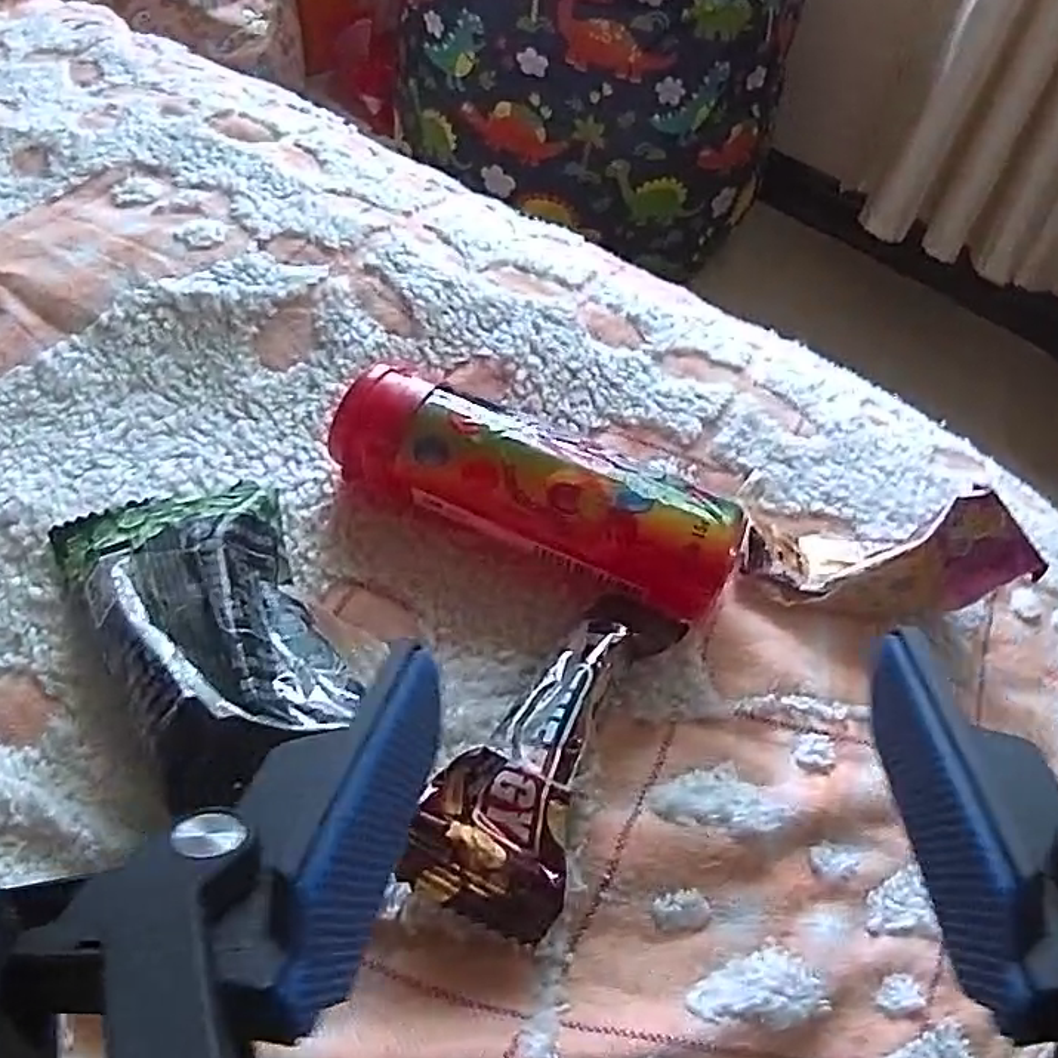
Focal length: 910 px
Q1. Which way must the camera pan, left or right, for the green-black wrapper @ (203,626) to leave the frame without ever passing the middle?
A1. right

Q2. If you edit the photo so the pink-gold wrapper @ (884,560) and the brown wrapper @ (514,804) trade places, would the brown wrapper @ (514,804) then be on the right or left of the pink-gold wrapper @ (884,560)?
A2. right

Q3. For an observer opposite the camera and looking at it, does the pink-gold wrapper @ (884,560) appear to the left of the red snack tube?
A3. yes

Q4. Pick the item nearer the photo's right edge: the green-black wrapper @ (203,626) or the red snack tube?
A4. the red snack tube

